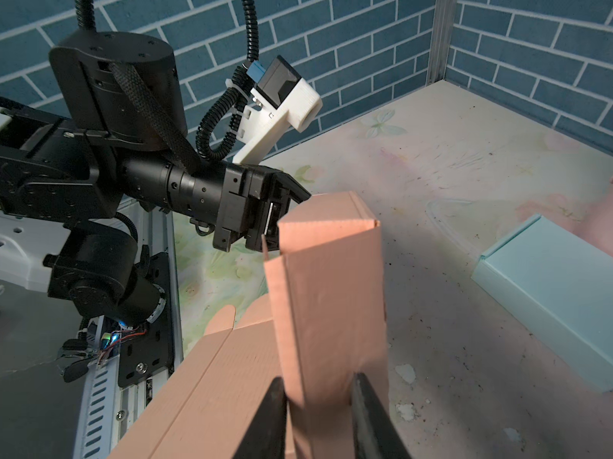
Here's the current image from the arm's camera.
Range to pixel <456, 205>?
~410 millimeters.
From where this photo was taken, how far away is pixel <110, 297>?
~310 millimeters.
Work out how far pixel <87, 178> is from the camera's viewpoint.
~218 millimeters.
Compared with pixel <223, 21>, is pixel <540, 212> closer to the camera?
Yep.
